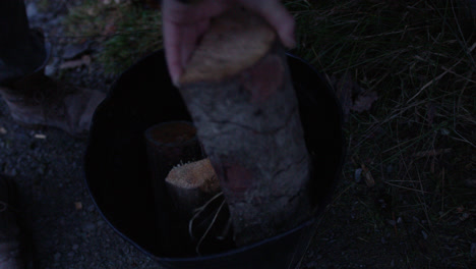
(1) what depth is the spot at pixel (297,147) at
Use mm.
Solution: 755
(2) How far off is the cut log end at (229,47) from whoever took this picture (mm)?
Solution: 664
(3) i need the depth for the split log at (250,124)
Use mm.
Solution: 683
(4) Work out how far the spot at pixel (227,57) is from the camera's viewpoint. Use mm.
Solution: 653
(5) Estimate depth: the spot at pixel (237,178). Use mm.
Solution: 753
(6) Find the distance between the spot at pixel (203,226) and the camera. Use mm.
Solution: 917
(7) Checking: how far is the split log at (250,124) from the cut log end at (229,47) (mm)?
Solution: 99
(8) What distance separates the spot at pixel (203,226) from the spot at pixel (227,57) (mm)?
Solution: 363
